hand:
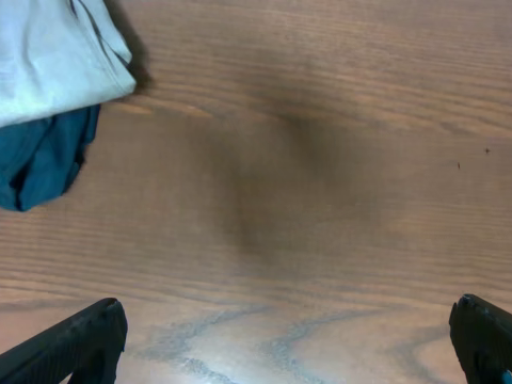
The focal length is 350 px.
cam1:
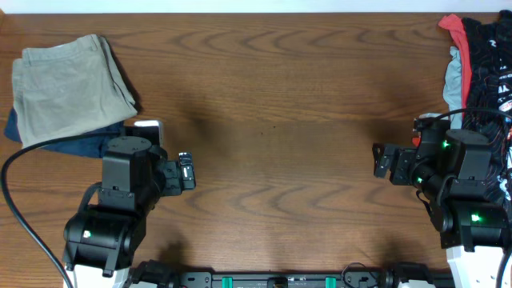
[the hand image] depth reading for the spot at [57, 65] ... 307mm
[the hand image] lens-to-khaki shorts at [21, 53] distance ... 310mm
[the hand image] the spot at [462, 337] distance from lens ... 86mm
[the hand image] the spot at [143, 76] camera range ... 373mm
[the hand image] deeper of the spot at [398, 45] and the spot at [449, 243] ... the spot at [398, 45]
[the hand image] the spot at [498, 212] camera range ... 323mm
